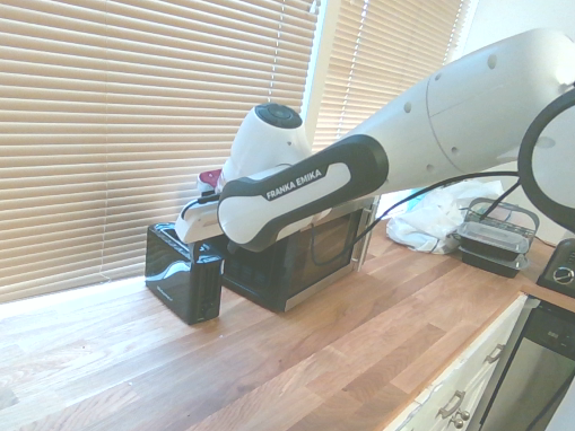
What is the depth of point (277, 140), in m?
0.61
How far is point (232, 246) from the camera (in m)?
0.89
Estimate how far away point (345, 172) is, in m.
0.47
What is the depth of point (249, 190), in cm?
55.1
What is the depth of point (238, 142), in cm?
63.8
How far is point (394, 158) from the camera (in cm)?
44.7
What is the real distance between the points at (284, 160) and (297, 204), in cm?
13.6
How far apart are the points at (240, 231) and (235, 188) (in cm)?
5.4
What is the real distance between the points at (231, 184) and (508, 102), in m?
0.32
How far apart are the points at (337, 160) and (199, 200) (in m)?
0.29
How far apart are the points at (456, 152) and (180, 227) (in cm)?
44.8
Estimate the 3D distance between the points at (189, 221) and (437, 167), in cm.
39.7
